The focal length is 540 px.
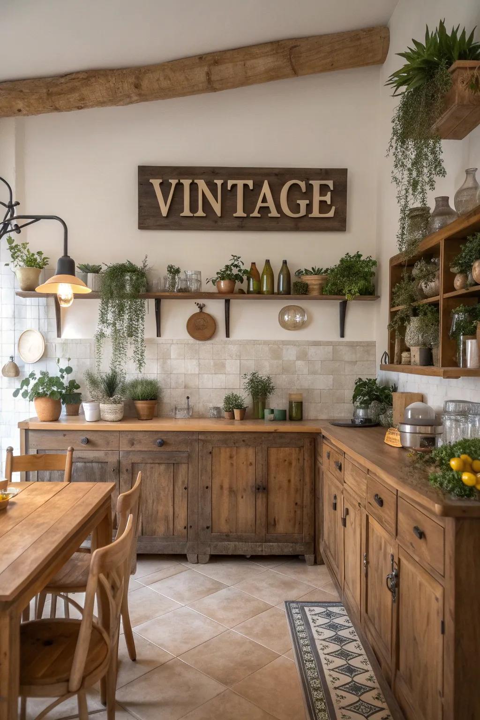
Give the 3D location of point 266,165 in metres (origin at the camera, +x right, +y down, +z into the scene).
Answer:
(0.23, -1.67, 4.63)

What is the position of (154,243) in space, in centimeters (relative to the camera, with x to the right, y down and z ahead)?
(-73, -100, 462)

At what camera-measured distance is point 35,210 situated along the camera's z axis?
4605 mm

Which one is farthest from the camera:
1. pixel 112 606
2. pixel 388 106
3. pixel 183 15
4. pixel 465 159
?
pixel 388 106

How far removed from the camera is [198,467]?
4.08 m

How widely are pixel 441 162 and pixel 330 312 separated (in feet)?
6.39

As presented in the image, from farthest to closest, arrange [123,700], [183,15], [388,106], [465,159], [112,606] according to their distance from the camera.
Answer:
1. [388,106]
2. [183,15]
3. [465,159]
4. [123,700]
5. [112,606]

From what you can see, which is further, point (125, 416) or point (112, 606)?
point (125, 416)

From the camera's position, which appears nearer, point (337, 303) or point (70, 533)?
point (70, 533)

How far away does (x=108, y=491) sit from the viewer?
9.00 feet

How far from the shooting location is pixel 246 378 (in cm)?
461

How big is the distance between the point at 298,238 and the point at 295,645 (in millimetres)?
3115

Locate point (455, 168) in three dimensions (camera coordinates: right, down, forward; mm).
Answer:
(1237, -1100, 3096)

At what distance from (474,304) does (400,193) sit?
146 cm

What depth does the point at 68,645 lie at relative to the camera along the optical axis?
75.9 inches

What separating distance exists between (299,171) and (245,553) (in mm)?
3145

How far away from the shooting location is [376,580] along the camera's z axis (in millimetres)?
2588

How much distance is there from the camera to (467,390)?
9.57 feet

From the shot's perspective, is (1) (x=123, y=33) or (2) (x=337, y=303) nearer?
(1) (x=123, y=33)

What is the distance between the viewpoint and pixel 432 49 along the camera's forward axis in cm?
250

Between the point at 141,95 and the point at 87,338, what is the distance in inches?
78.8

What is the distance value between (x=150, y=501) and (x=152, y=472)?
216 mm

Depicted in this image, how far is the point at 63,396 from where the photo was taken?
174 inches
